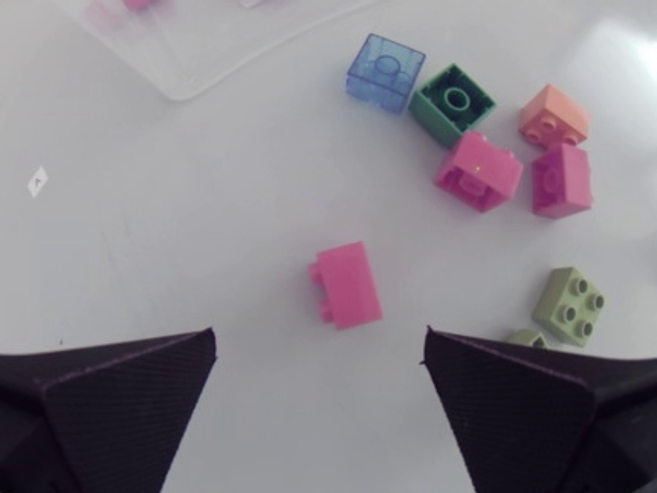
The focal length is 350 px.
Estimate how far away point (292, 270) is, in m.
0.164
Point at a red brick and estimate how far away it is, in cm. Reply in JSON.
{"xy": [346, 286], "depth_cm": 13.2}
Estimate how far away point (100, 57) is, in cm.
18.3
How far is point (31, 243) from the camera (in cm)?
17.0
